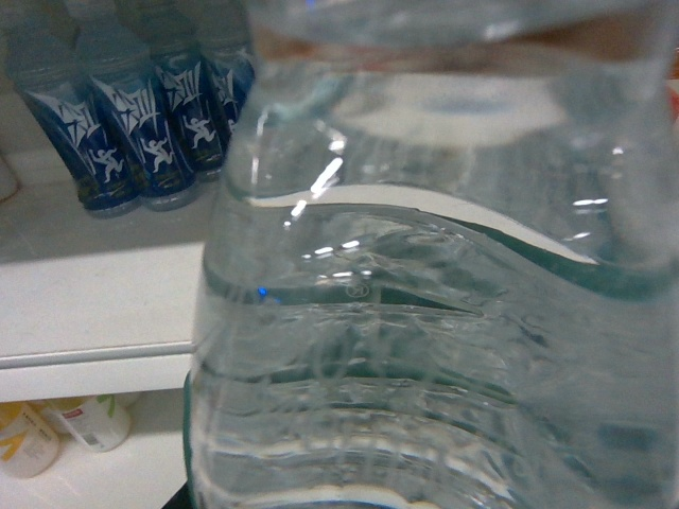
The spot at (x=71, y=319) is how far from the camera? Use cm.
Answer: approximately 35.2cm
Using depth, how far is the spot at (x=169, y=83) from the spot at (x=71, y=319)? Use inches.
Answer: approximately 10.5in
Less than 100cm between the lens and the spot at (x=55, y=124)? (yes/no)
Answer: yes
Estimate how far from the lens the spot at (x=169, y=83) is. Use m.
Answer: approximately 0.457m
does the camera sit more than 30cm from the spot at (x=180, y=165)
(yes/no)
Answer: yes
